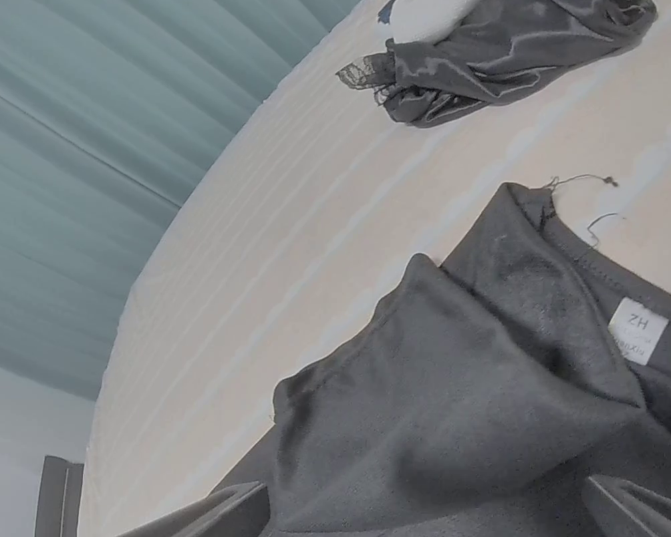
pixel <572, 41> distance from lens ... 17.1 centimeters
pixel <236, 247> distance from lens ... 50.4 centimeters
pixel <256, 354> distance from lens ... 30.7 centimeters
